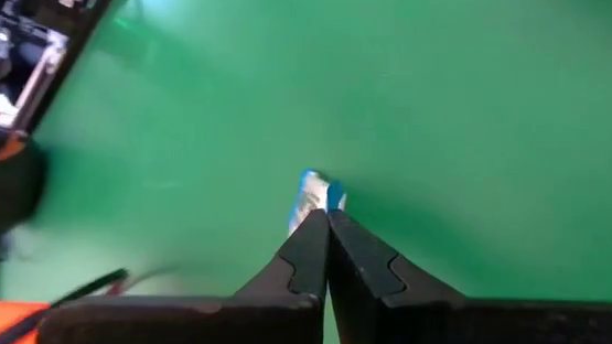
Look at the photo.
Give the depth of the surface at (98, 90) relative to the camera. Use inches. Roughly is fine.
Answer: 17 inches
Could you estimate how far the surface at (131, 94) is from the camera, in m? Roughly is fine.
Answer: 0.37 meters
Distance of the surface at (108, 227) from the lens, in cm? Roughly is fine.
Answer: 34 centimeters
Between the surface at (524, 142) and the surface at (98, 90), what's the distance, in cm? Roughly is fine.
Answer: 46 centimeters
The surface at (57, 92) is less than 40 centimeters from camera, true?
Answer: no
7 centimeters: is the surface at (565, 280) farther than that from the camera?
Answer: yes
